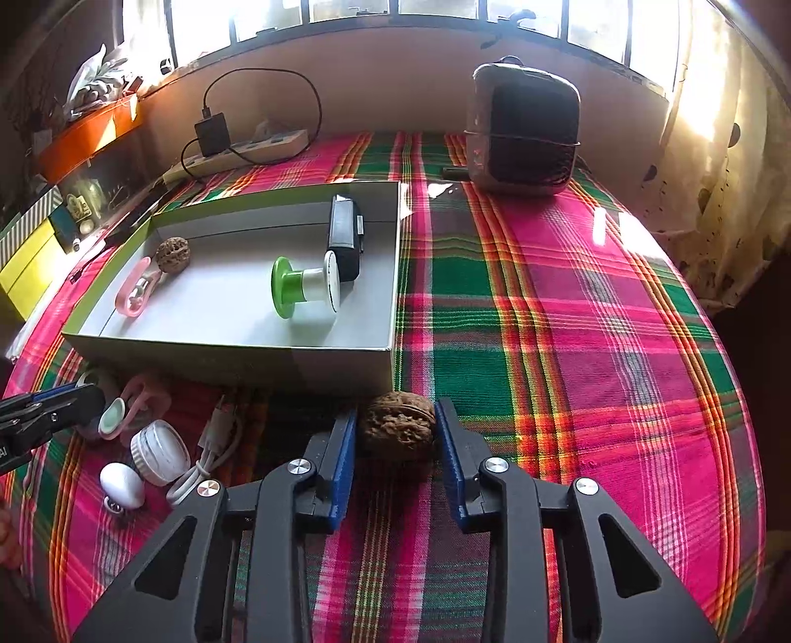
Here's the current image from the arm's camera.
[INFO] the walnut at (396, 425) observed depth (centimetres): 10.4
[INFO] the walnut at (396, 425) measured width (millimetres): 27
